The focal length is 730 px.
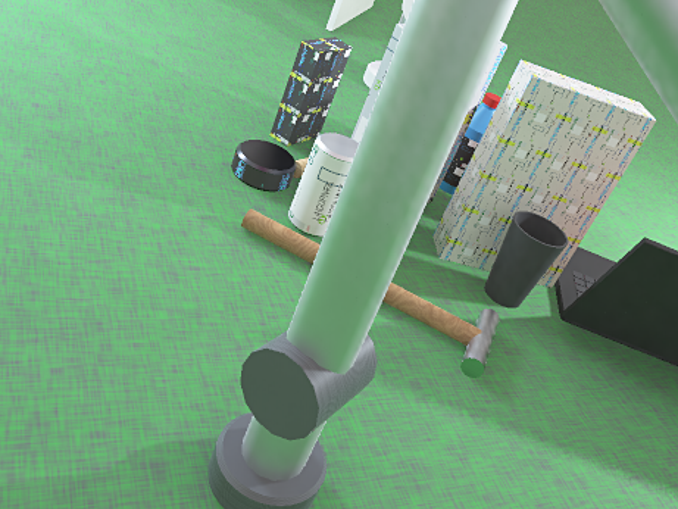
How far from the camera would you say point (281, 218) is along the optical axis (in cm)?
95.1

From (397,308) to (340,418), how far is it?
0.650 ft

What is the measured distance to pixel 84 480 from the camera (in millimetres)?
571

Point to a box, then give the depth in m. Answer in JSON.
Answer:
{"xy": [311, 90], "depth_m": 1.073}

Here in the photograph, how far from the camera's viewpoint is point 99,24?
123.7cm

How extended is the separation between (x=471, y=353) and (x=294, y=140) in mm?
474

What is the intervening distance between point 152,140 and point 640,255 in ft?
2.115

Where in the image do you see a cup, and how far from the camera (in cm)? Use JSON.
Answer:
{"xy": [524, 258], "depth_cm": 91.2}

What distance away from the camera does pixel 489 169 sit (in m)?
0.926

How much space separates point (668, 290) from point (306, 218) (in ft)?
1.496

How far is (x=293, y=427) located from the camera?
52.5 centimetres

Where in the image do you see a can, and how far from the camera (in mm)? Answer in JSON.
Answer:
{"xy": [263, 165], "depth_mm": 973}

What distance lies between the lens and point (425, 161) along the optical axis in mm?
426

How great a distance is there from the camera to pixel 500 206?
3.151 ft

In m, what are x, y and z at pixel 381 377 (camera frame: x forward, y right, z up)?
(0.772, 0.045, -0.129)

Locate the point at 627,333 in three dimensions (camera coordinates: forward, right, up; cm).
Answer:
(96.6, 38.9, -10.7)

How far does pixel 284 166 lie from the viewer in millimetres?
989
